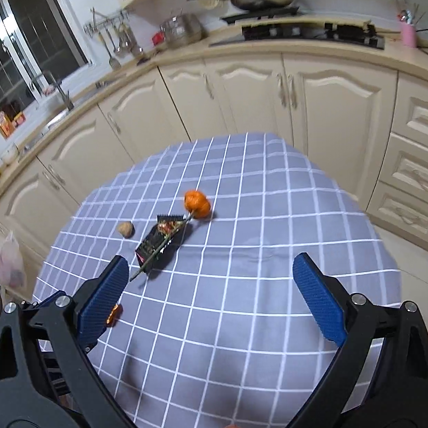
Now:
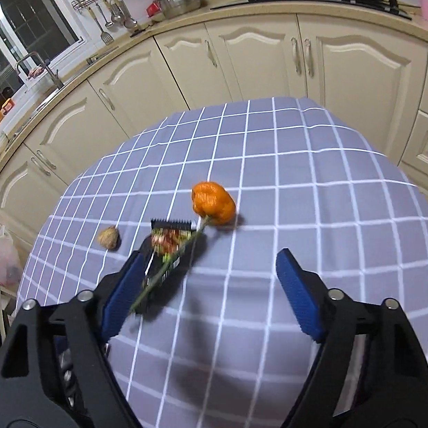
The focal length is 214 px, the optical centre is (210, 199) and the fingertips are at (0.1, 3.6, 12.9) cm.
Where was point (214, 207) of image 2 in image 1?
[197, 204]
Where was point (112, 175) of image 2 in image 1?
[127, 188]
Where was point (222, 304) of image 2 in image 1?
[200, 265]
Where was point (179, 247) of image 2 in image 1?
[173, 230]
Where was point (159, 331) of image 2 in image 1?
[159, 285]
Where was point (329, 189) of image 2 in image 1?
[273, 196]
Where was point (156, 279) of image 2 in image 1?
[159, 249]
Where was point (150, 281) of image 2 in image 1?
[155, 250]
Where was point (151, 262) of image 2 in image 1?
[157, 239]
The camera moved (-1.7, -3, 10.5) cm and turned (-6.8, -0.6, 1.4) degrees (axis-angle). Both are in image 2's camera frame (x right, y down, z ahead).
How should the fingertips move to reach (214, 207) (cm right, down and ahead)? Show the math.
Match in image 1: (197, 204)
Lens distortion: small
Corrected for the turn = (197, 204) rotated by (6.8, 0.6, -1.4) degrees = (199, 179)
Shift in y = 179 - 207 = -28 px
Pixels from centre = 179 - 199 = -20 px
Depth = (focal length * move down - pixels from centre * move ahead) / shift = (214 * (-3) - (-20) * 10.5) / (-28) = (-642 - (-210)) / (-28) = -432 / (-28) = 15.4 cm
Right of the camera = (x - centre x) * depth / focal length = (214 - 210) * 15.4 / 214 = 0.3 cm
Down from the camera = (y - centre y) * depth / focal length = (207 - 199) * 15.4 / 214 = 0.6 cm
Offset = (right, down, depth) - fingertips = (0.3, 0.6, 15.4) - (0.1, 3.6, 12.9) = (0.2, -3.0, 2.5) cm
Would the fingertips close on that exact spot? no
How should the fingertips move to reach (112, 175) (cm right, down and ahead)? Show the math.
Match in image 1: (127, 188)
Lens distortion: too large to triangulate
Depth by eye ~ 28.0 cm
Right of the camera ~ -13.9 cm
Down from the camera ~ -3.5 cm
Offset = (right, down, depth) - fingertips = (-13.9, -3.5, 28.0) - (0.1, 3.6, 12.9) = (-14.0, -7.1, 15.1) cm
Would the fingertips close on that exact spot? no
